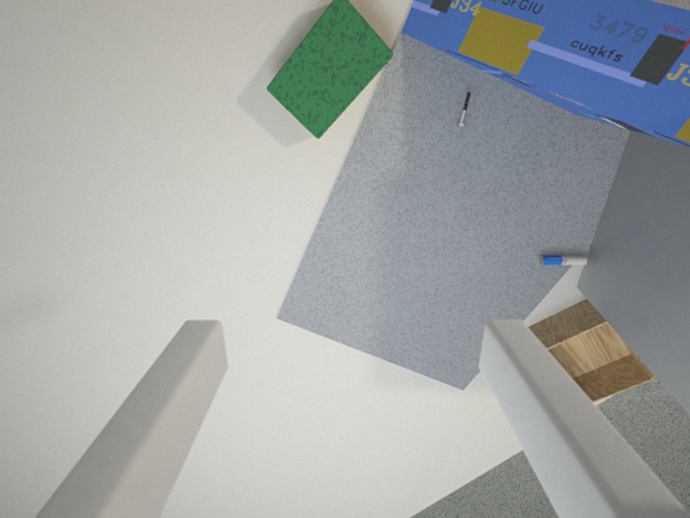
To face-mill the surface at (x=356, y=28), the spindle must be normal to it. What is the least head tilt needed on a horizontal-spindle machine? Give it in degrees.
90
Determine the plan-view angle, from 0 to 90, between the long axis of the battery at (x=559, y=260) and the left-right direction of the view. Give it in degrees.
2
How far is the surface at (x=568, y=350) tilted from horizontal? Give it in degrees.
0
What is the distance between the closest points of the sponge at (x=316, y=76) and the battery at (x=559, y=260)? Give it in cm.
24.8
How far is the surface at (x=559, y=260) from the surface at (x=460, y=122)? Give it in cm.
17.9
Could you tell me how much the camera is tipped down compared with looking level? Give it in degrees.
61
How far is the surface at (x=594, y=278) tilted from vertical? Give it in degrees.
0
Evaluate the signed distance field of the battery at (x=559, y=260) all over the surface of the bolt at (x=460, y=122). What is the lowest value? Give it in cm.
16.2
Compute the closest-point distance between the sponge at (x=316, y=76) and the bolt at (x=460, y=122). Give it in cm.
7.2
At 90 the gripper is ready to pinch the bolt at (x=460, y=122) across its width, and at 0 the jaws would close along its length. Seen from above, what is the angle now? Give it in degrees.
82
